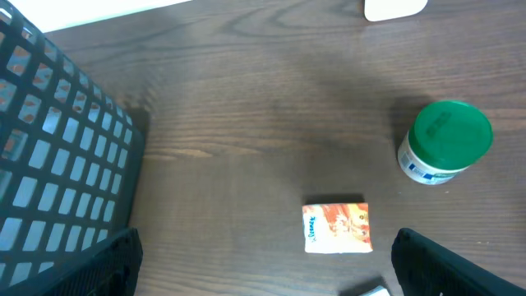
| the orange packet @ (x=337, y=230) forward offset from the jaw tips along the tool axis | 15.0 cm |
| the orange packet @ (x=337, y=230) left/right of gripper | right |
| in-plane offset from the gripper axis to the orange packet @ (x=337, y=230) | right: 7.9 cm, then down: 13.5 cm |
